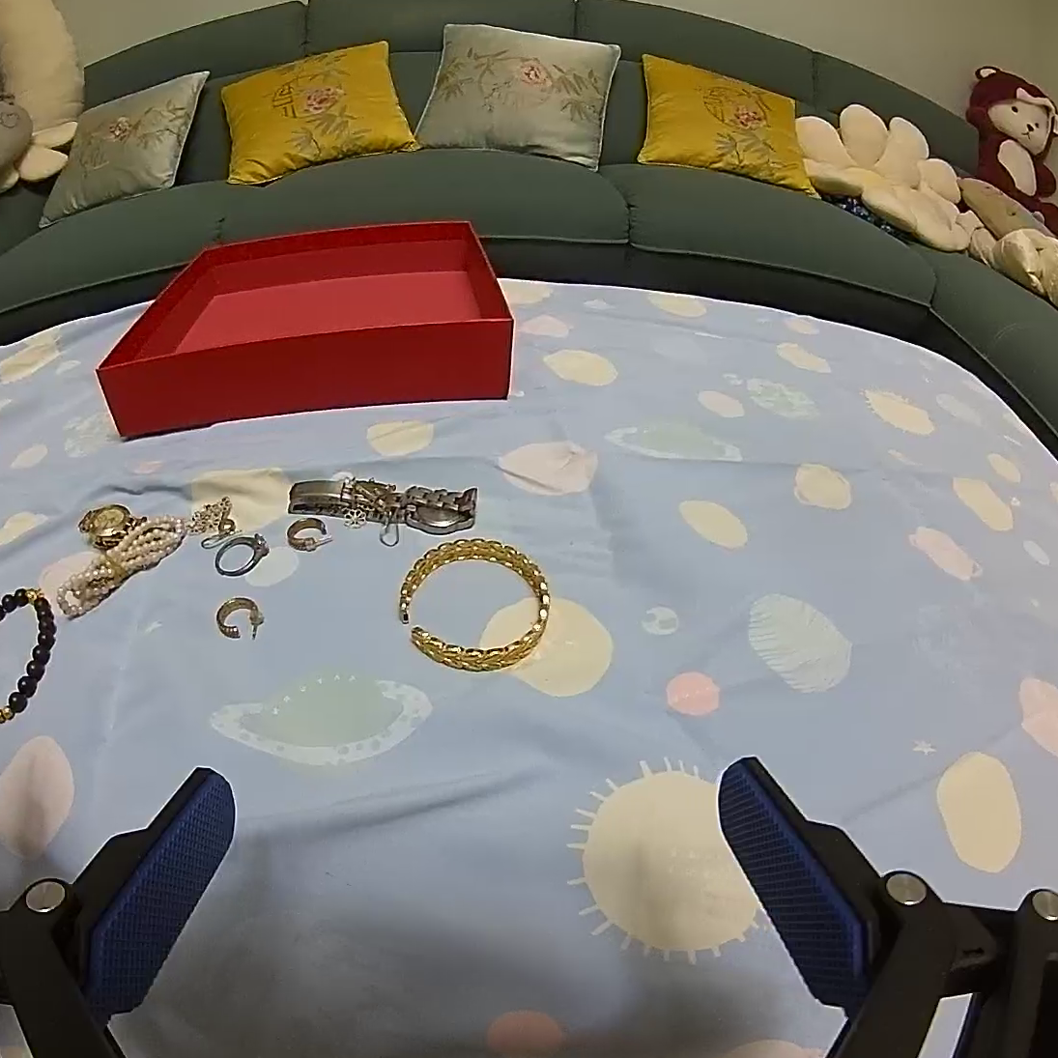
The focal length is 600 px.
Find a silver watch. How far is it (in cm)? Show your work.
Location: (442, 515)
Endpoints: (289, 498), (474, 515)
Apparent size = √((474 − 289)² + (515 − 498)²) = 186 px
True size ≈ 8.4 cm
Distance from the camera = focal length × true size / apparent size = 600 × 8.4 / 186 = 27.1 cm
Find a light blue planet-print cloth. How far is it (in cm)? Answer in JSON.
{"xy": [808, 544], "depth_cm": 24.8}
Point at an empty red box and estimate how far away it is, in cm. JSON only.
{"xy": [316, 366], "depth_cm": 29.3}
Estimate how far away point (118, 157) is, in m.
0.929
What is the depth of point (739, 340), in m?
0.398
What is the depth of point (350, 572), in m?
0.238
